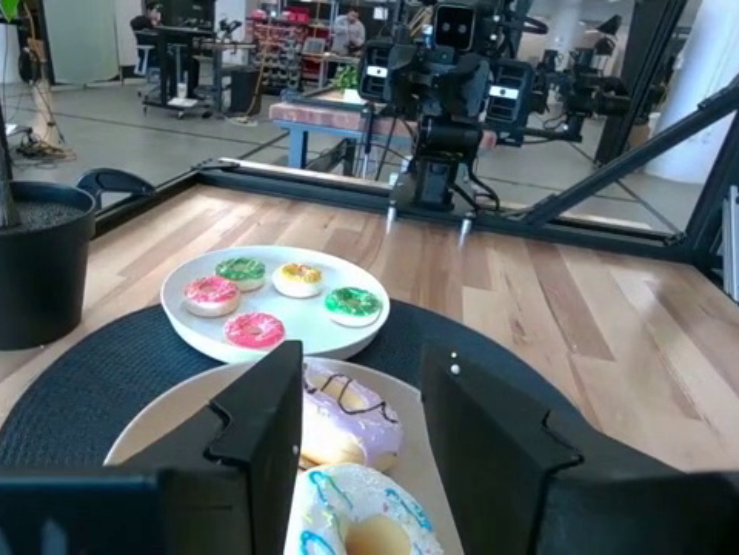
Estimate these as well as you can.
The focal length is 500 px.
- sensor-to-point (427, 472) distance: 28.1 centimeters
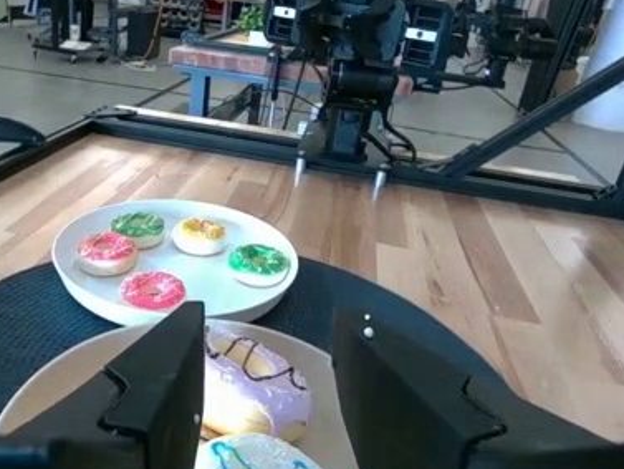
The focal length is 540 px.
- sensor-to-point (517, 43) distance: 174.5 centimeters
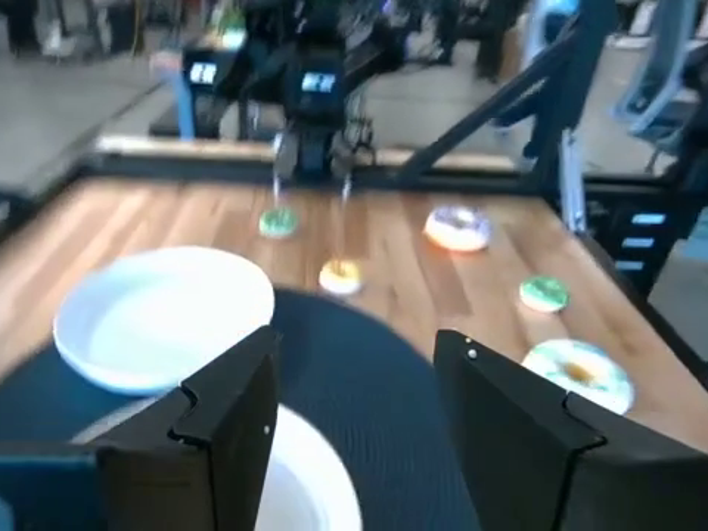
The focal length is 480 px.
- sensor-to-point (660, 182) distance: 81.3 centimeters
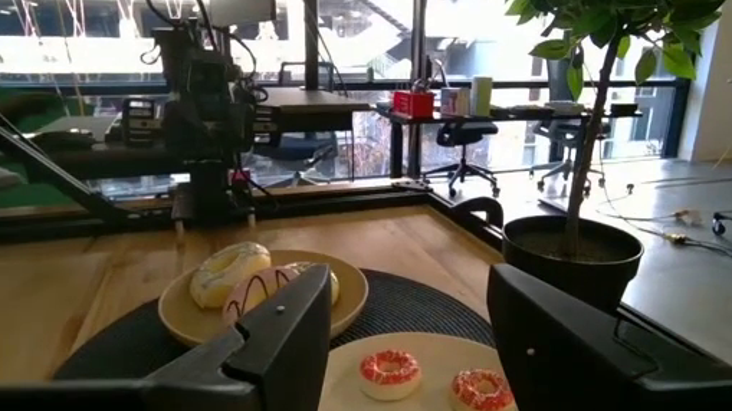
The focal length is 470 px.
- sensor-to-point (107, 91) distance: 313.9 centimeters
